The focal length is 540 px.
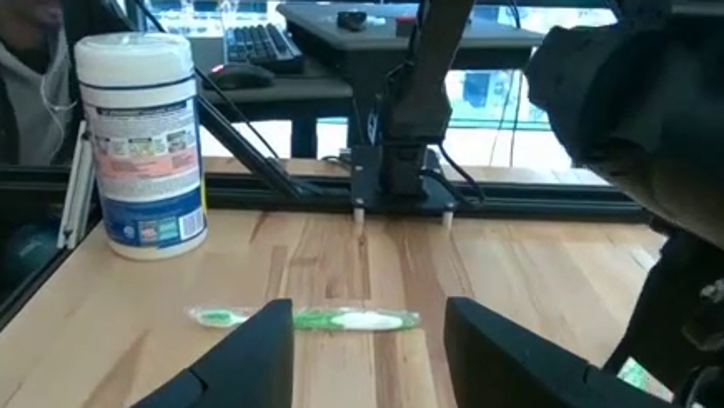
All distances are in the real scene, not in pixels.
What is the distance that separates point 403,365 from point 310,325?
0.287 ft

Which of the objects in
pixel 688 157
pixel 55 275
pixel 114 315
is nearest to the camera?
pixel 688 157

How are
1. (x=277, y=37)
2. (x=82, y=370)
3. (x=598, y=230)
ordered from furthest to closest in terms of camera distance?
1. (x=277, y=37)
2. (x=598, y=230)
3. (x=82, y=370)

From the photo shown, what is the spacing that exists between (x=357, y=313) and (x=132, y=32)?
376 mm

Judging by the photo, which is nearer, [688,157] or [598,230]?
[688,157]

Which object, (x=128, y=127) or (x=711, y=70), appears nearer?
(x=711, y=70)

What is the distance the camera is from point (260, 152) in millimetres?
625

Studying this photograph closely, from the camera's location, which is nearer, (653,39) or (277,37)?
(653,39)

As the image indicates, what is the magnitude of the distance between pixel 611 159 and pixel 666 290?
0.078m

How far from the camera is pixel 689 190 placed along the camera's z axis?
0.162m

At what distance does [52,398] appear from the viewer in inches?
14.47

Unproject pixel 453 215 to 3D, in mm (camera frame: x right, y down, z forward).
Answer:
(111, 15, 670)

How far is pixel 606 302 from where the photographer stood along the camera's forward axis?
0.522m

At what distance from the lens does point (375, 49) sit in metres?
0.968

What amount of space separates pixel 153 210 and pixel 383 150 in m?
0.280

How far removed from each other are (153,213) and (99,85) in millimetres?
129

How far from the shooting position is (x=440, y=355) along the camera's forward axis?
44.0cm

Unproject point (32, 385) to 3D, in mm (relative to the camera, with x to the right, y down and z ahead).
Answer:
(-245, 135, 377)

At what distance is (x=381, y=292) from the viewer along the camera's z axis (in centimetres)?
51.6

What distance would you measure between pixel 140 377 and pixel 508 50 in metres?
0.920

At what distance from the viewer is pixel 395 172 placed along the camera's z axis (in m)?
0.661

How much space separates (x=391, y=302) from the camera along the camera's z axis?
50.3 cm

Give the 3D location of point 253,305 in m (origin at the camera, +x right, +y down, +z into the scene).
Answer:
(-0.099, 0.093, 0.484)
